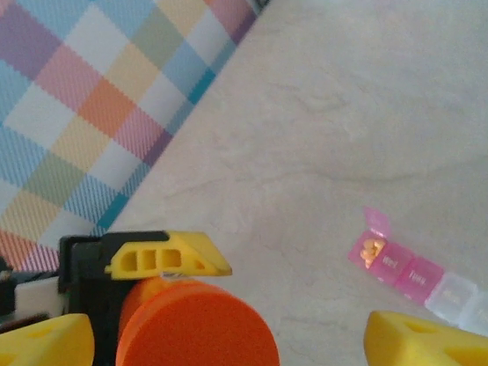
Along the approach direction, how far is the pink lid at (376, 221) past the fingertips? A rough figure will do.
11 inches ahead.
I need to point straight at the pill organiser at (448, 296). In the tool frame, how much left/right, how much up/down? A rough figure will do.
To center the pill organiser at (448, 296) on the tool axis, the gripper moves 8 inches right and 5 inches down.
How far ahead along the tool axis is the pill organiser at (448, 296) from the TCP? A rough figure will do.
7 inches in the pointing direction.
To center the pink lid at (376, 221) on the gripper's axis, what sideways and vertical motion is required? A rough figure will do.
In gripper coordinates, pointing the fingers straight at the pink lid at (376, 221) calls for a shift of 7 inches right and 5 inches down.
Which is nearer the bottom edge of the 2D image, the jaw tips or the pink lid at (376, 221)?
The jaw tips are closer to the bottom edge than the pink lid at (376, 221).
